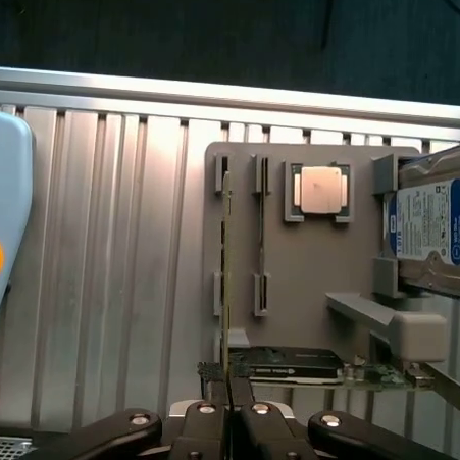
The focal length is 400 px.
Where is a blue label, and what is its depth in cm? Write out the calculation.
Pixel: (457, 187)
Edges: (456, 180), (456, 264)
Apparent span = 264 - 180 = 84 px
True span ≈ 5.8 cm
Distance from the camera = focal length * true span / apparent span = 400 * 5.8 / 84 = 27.6 cm
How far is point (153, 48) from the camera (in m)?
1.241
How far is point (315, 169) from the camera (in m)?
0.369
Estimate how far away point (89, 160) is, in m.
0.384
